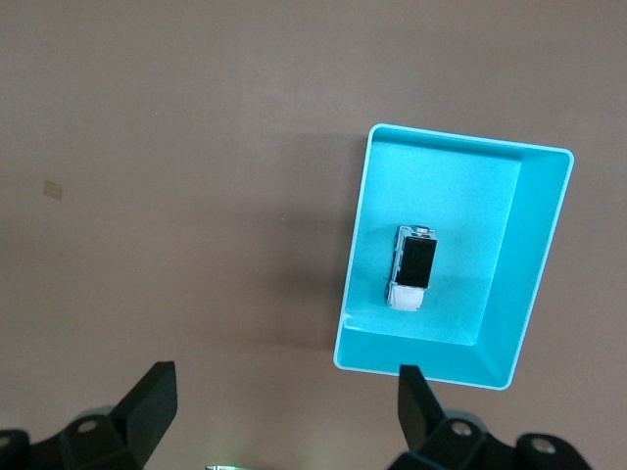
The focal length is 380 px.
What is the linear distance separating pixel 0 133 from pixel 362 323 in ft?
2.014

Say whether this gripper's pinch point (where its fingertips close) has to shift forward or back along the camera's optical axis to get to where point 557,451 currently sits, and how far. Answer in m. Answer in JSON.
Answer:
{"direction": "back", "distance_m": 0.071}

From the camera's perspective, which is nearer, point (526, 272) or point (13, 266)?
point (526, 272)

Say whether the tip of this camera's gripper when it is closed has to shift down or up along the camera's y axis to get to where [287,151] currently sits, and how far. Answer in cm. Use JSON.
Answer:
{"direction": "up", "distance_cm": 18.2}

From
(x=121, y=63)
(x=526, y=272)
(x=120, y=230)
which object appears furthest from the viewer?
(x=120, y=230)

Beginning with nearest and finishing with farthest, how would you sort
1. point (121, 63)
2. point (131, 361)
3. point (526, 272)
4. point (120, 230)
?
point (526, 272) < point (121, 63) < point (120, 230) < point (131, 361)

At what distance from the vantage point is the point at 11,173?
0.567 meters

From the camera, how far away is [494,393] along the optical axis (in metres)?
0.614

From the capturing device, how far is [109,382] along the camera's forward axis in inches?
25.15

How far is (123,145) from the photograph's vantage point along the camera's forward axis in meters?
0.552

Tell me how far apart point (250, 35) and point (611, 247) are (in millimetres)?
603

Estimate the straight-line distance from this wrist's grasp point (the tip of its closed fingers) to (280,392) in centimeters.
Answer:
50.9

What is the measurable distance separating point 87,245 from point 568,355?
0.777 metres

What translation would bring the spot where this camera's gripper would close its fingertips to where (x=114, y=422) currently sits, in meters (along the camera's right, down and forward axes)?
(-0.050, -0.004, -0.051)

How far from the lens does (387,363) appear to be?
20.50 inches

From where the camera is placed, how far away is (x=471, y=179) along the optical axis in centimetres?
54.2

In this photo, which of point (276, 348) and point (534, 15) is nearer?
point (534, 15)

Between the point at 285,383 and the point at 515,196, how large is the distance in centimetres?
45.9

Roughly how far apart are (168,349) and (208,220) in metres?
0.229

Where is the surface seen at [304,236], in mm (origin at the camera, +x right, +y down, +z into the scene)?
(-18, 0, 571)

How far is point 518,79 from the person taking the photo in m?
0.512

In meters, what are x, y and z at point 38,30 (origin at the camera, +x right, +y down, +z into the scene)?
(-0.385, -0.286, 0.523)

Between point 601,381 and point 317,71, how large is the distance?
651 mm

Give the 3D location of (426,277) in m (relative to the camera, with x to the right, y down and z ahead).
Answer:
(0.153, 0.057, 0.523)

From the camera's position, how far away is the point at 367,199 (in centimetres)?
55.5

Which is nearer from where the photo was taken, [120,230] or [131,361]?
[120,230]

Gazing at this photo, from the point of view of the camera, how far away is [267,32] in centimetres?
51.1
